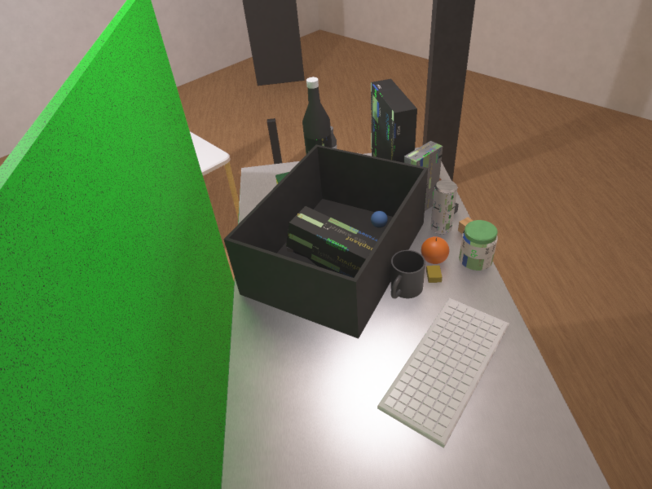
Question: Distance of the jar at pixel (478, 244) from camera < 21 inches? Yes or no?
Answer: No.

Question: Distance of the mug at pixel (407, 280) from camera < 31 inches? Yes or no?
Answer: No.

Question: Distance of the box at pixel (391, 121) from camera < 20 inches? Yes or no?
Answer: No.

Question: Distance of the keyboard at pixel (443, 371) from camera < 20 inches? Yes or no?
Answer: No.

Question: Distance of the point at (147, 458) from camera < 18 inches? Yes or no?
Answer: No.

